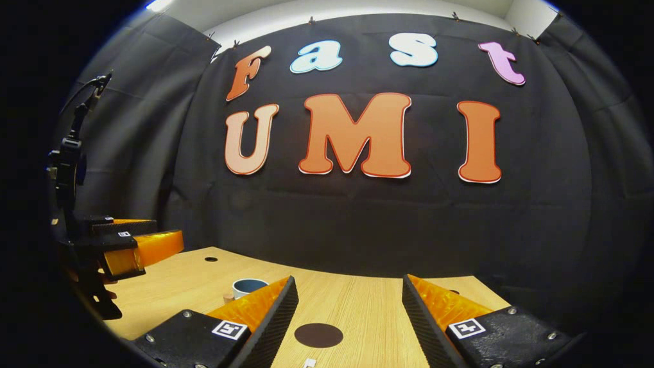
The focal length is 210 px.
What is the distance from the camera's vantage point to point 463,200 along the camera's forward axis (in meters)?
0.523

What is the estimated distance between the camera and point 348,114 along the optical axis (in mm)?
640

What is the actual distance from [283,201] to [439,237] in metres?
0.544

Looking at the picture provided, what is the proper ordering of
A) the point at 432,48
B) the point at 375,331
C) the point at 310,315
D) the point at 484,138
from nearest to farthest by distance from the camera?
1. the point at 375,331
2. the point at 310,315
3. the point at 484,138
4. the point at 432,48

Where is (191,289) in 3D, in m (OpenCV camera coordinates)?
(-0.367, 0.305, 0.384)

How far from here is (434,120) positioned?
55.2 centimetres

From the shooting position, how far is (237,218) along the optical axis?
0.804 m

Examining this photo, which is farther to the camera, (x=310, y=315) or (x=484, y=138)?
(x=484, y=138)

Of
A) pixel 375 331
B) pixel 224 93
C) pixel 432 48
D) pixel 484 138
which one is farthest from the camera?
pixel 224 93

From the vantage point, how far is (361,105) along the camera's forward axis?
24.73 inches

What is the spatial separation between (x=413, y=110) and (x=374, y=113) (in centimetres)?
12.5

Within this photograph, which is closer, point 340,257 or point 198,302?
point 198,302

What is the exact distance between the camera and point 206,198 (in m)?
0.864

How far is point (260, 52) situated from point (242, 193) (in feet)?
2.631

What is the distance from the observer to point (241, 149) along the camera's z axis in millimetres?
805

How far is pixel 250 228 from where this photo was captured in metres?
0.779

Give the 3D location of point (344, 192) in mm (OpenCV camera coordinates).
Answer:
(56, 30, 647)

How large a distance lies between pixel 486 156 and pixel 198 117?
126.3cm

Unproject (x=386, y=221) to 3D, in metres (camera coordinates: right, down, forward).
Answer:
(0.180, 0.130, 0.605)

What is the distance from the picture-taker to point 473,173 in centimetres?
50.9

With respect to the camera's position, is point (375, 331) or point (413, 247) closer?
point (375, 331)

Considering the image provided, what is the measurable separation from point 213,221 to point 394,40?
1.180 m

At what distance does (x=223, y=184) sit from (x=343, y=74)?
706mm
